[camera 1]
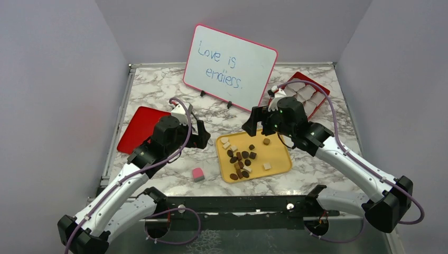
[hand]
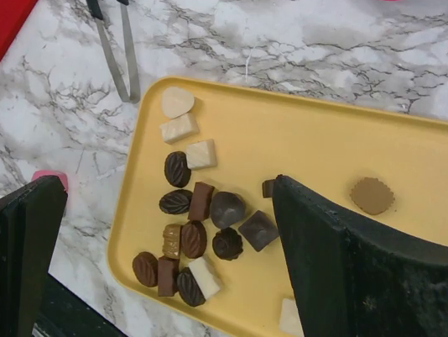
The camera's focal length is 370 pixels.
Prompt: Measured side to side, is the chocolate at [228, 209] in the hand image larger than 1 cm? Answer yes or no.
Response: Yes

